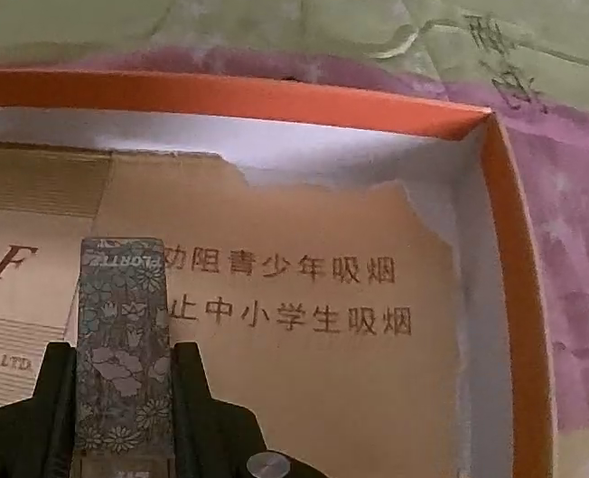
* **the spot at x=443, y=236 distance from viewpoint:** 157 mm
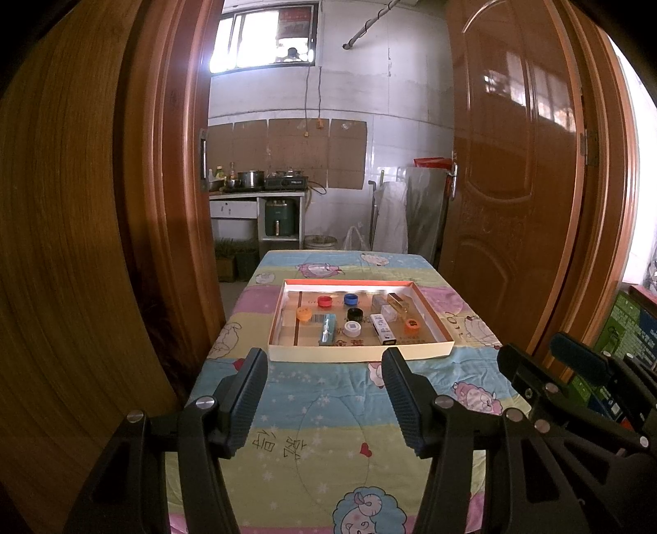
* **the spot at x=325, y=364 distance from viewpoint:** 367 mm
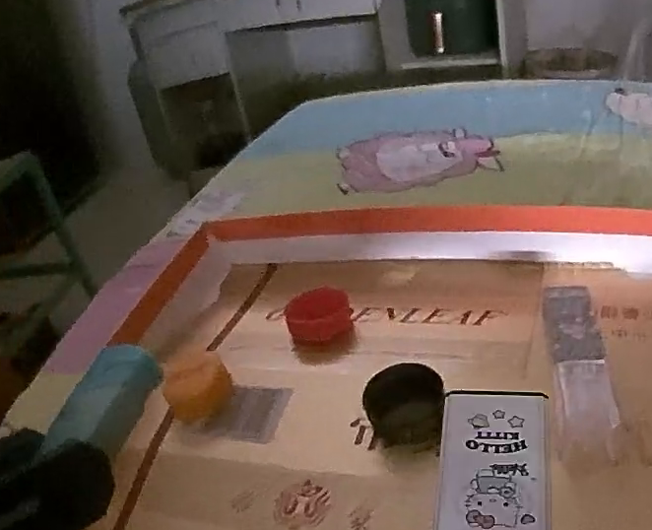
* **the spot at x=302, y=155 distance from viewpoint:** 488 mm
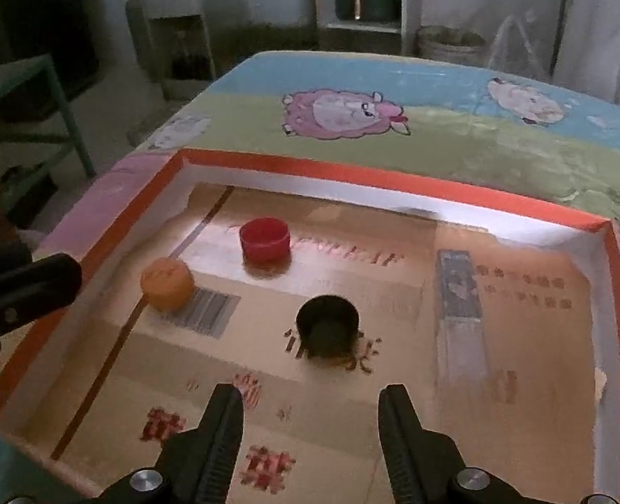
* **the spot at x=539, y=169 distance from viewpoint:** 316 mm
